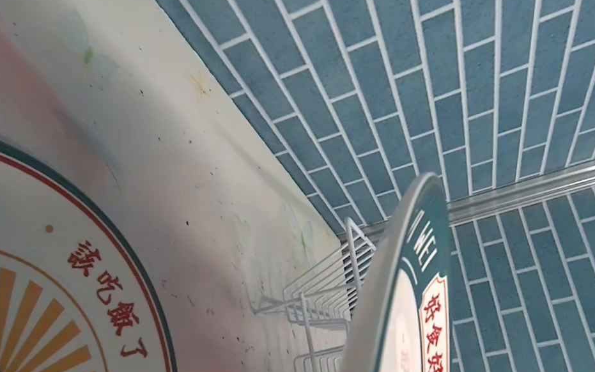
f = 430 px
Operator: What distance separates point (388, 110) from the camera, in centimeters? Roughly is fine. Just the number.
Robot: 60
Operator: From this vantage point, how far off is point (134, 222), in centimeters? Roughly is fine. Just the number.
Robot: 30
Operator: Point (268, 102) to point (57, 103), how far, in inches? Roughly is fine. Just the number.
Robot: 13
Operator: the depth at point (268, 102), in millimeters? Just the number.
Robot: 570
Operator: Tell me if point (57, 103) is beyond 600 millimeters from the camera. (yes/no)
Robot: No
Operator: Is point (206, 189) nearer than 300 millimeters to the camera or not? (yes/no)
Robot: No
